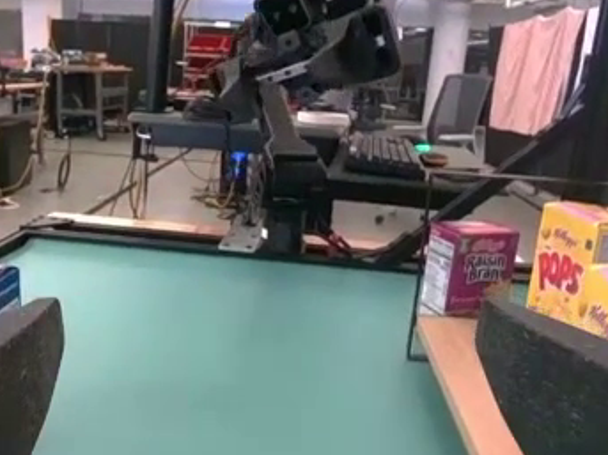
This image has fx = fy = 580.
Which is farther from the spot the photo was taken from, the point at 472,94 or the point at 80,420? The point at 472,94
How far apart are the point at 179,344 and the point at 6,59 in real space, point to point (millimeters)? 5875 millimetres
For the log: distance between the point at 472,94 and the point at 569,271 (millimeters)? 4763 millimetres
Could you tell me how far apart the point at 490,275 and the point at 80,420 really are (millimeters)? 408 millimetres
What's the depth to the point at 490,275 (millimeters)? 600 millimetres
